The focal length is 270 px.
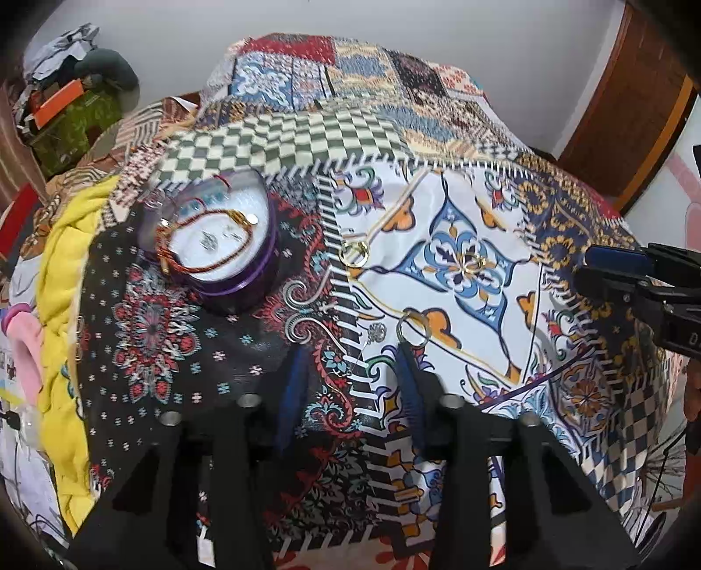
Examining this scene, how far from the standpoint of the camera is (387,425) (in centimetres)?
12.0

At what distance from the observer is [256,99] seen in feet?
1.225

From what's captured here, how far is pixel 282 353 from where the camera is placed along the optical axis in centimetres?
13.9

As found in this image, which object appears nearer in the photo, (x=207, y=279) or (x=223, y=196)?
(x=207, y=279)

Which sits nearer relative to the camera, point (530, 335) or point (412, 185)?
point (530, 335)

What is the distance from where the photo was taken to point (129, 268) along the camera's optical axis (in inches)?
6.19

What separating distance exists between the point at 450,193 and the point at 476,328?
11.6 cm

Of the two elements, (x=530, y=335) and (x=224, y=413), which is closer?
(x=224, y=413)

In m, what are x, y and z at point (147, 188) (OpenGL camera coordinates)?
(-0.192, 0.088, -0.188)

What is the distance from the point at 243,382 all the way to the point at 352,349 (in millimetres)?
62

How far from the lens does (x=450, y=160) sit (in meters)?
0.239

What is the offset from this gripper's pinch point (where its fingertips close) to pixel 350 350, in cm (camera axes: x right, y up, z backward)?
(0.0, -0.2, -1.4)

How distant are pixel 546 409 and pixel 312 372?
157mm

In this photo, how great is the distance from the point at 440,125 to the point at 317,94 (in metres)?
0.274

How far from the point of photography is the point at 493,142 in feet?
1.492

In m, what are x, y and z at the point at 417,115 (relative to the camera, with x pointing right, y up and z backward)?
(0.096, 0.245, -0.334)

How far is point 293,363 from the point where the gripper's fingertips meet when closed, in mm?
37

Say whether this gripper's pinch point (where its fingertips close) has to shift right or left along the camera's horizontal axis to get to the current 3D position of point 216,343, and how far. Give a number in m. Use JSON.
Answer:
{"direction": "left", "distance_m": 0.076}

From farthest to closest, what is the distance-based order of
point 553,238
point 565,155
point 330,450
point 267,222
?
point 565,155, point 553,238, point 267,222, point 330,450

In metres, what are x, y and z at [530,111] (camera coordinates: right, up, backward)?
(1.289, 1.233, -1.319)

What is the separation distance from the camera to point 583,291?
0.552ft

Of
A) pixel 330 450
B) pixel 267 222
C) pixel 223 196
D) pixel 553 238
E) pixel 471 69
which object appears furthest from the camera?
pixel 471 69

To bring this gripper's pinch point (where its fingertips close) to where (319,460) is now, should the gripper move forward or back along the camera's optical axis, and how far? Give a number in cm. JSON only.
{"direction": "back", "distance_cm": 2.6}

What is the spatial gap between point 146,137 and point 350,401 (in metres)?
0.933

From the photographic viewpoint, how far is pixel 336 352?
0.473 feet

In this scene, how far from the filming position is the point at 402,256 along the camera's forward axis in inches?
7.43

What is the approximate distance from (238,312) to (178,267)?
46mm
